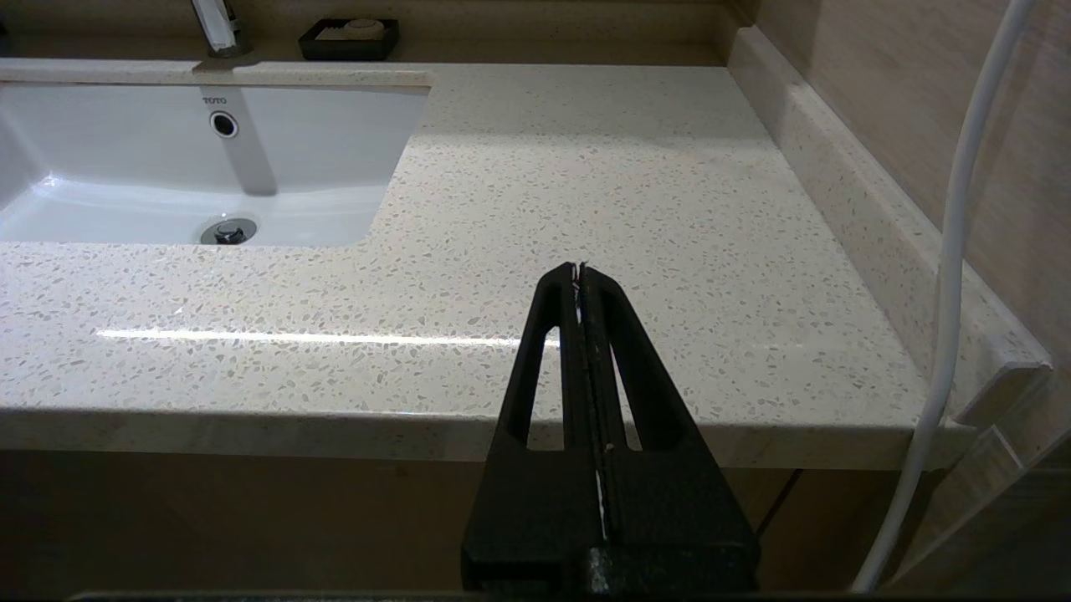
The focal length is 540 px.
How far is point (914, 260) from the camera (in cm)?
25.3
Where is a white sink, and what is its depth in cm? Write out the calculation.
Pixel: (110, 158)
Edge pixels: (211, 225), (213, 87)
Size in pixels = sqrt((213 - 211)^2 + (225 - 87)^2) = 138 px
Physical size: about 13.7 cm
Depth = focal length * physical size / size in pixels = 540 * 13.7 / 138 = 53.6 cm
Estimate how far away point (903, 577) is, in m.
0.271
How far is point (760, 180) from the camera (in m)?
0.365
